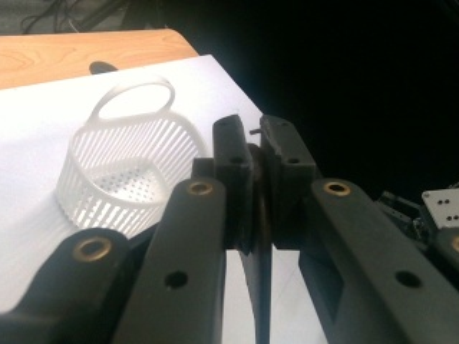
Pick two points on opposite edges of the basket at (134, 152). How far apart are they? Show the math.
Physical size: about 15.3 cm
Opposite edges: (80, 226), (174, 96)
Size in the image = sqrt((174 - 80)^2 + (226 - 96)^2) = 160 px
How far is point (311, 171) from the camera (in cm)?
8.6
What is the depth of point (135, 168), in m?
0.38
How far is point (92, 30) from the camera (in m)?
1.37
